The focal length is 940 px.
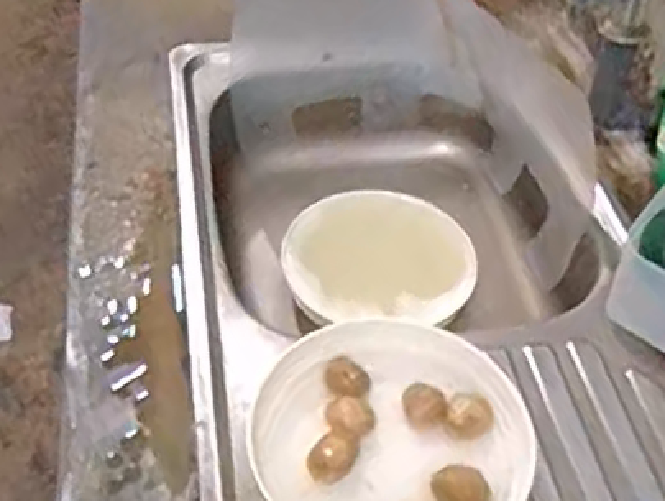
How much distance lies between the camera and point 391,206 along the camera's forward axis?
2.934 feet

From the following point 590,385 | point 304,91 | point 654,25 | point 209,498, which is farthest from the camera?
point 304,91

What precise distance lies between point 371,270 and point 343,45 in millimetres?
229

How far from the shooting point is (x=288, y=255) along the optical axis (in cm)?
91.2

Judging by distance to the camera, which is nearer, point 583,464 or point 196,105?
point 583,464

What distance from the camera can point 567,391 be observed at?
28.46 inches

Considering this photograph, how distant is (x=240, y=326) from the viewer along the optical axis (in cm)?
75.0

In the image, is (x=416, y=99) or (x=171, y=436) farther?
(x=416, y=99)

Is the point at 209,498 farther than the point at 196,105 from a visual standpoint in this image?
No

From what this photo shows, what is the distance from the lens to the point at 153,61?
0.96 m

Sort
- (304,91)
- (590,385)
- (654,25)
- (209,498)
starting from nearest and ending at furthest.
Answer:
(209,498)
(590,385)
(654,25)
(304,91)

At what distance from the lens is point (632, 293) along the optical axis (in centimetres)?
71.7

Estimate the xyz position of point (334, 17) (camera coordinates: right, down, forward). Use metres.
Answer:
(0.002, -0.225, 0.891)

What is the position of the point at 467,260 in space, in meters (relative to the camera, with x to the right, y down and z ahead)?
(0.125, 0.009, 0.872)

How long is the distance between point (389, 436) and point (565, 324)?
0.19 metres

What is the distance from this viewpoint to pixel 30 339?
1622 millimetres

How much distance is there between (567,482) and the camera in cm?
67.4

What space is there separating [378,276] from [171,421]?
278mm

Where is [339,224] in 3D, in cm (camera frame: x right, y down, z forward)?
(0.6, -2.6, 90.7)

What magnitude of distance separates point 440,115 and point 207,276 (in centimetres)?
36.5

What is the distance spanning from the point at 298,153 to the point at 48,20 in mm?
1564

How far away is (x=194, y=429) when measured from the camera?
671 millimetres
